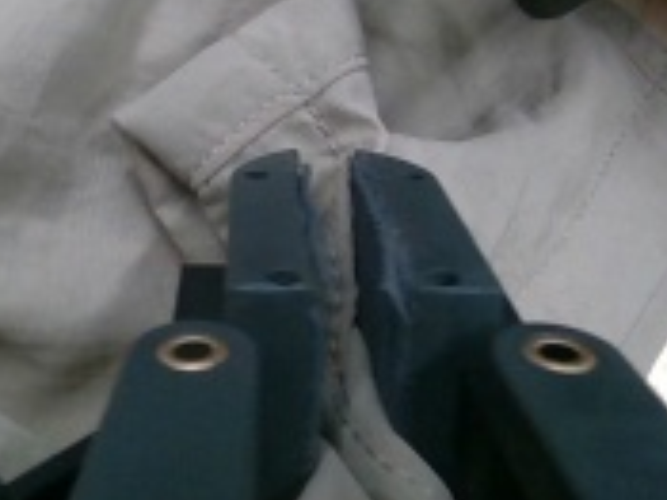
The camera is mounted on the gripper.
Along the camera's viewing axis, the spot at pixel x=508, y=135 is 15 cm out.
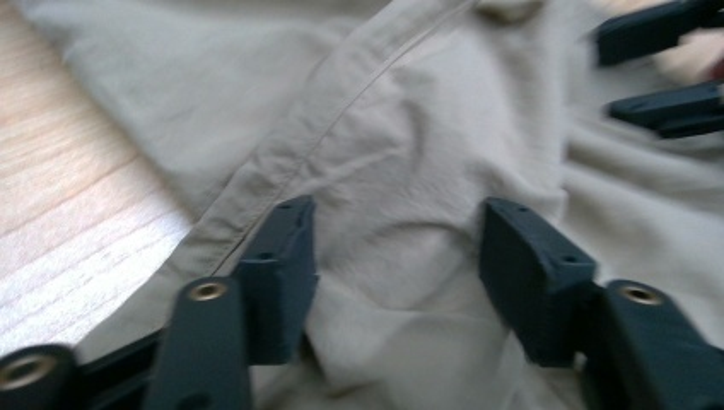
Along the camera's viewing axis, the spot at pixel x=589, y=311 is 7 cm out.
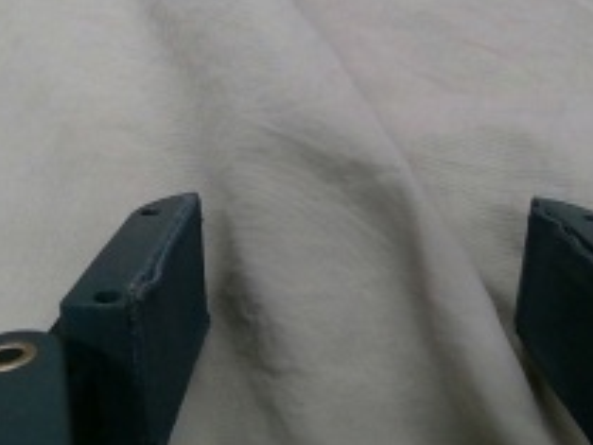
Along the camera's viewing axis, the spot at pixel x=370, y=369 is 12 cm out.
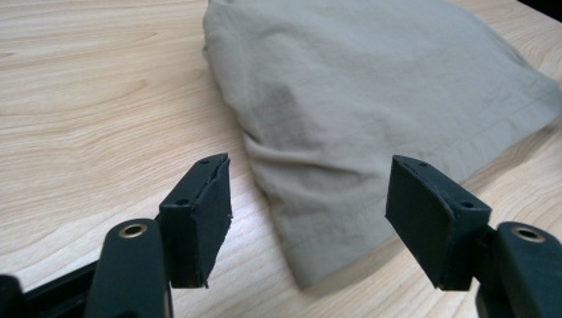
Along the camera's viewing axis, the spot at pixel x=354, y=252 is 13 cm out.
